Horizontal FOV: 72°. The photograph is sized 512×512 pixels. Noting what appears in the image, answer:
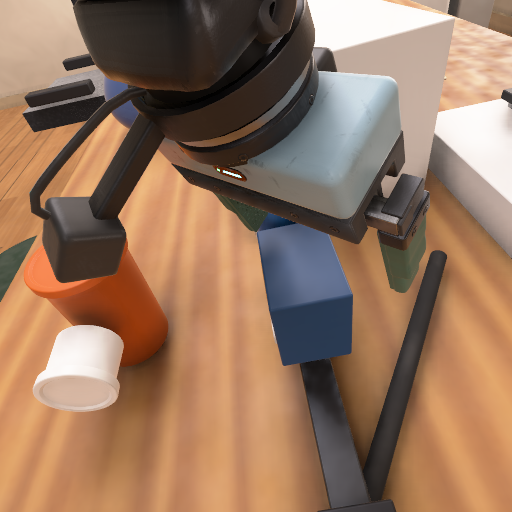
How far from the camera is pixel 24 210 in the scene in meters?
2.330

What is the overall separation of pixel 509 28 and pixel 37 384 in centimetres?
420.0

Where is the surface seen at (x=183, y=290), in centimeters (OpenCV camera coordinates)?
(-9.6, 4.5, 46.3)

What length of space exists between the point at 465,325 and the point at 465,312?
0.017 m

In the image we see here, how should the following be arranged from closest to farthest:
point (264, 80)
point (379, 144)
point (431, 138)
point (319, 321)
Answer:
point (264, 80) → point (379, 144) → point (319, 321) → point (431, 138)

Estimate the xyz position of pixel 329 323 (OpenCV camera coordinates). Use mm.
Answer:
(55, 51, 264)

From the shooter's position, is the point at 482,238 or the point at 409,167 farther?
the point at 409,167

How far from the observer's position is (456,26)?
1.034 metres

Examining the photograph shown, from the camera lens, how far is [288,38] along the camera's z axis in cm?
10.3

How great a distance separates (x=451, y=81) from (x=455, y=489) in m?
0.807

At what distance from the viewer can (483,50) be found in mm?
868

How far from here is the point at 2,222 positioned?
2267 millimetres

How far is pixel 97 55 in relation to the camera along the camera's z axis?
114 mm

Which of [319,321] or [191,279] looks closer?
[319,321]

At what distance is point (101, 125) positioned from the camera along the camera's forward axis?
0.961 m

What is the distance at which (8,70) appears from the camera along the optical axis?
3.957m

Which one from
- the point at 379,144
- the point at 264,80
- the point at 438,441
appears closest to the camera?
the point at 264,80

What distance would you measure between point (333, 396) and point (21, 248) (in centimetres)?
119.9

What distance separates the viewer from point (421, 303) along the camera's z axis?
360 millimetres

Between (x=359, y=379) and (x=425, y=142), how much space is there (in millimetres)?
325

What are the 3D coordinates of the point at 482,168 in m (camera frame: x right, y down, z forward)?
(0.283, -0.109, 0.440)

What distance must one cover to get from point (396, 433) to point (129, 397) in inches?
10.20

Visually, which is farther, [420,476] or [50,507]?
[50,507]
